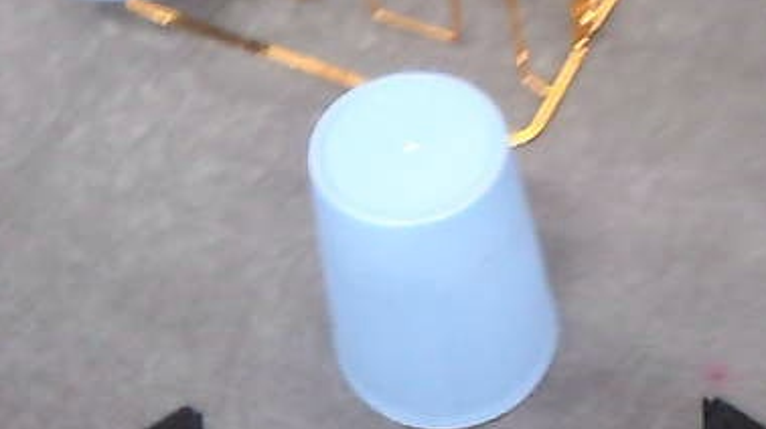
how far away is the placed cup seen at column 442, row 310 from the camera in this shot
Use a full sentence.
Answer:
In camera coordinates, the placed cup seen at column 442, row 310 has a depth of 26.7 centimeters.
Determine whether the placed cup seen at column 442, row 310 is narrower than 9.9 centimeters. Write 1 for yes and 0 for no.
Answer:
1
